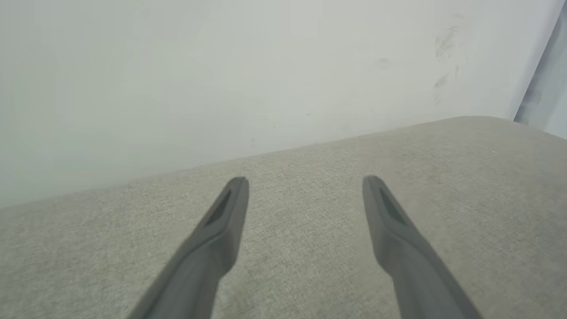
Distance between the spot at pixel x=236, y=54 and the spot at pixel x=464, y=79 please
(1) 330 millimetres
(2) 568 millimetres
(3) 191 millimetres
2
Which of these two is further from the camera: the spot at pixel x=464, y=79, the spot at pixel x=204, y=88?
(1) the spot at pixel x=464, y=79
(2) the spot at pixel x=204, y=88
1
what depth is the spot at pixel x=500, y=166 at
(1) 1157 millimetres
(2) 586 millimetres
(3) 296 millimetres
3
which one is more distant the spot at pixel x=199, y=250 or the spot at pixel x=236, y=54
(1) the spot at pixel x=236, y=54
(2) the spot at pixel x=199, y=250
1
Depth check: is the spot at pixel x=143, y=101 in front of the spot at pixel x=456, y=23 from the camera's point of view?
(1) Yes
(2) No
1
